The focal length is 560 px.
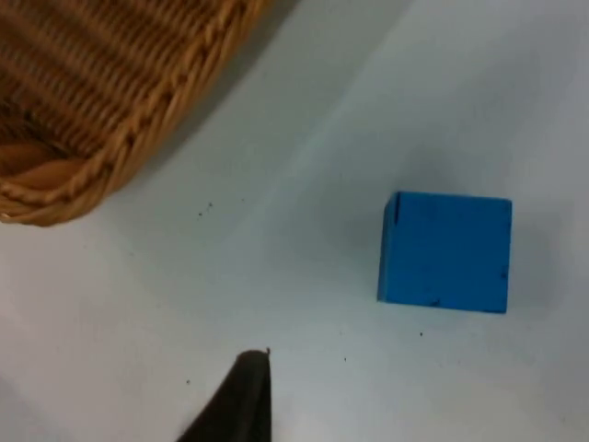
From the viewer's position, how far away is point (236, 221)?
294 millimetres

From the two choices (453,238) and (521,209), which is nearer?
(453,238)

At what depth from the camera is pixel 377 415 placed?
0.279m

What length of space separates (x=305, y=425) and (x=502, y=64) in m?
0.212

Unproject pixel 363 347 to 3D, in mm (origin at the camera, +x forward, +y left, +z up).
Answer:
(283, -35, -56)

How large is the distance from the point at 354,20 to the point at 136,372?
0.218 meters

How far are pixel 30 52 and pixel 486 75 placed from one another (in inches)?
9.44

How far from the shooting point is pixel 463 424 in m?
0.276

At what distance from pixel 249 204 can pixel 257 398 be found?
8.12 inches

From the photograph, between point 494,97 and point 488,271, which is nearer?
point 488,271

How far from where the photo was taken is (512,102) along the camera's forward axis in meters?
0.293

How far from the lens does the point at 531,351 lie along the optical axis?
278 millimetres

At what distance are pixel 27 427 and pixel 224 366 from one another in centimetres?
10.6

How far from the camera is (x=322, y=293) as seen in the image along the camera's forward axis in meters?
0.288

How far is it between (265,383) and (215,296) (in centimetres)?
19.2

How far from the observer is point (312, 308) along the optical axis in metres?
0.287

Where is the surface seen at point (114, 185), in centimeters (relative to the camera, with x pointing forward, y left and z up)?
(23.4, 7.4, 2.1)

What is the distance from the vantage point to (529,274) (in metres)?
0.282

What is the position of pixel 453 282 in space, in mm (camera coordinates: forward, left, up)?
(237, -67, -19)

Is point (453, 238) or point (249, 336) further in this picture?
point (249, 336)

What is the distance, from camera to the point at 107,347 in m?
0.291
